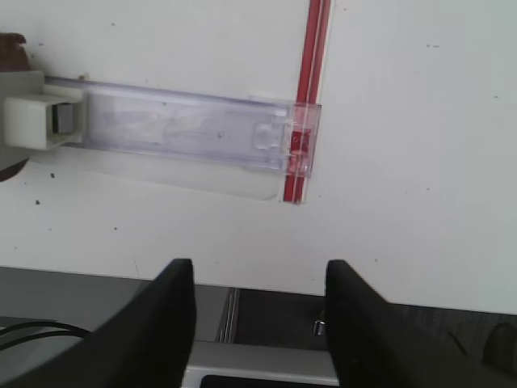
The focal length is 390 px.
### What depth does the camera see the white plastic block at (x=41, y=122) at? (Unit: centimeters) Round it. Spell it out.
Sixteen centimetres.

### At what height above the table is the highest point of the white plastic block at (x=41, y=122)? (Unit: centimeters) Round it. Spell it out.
Four centimetres.

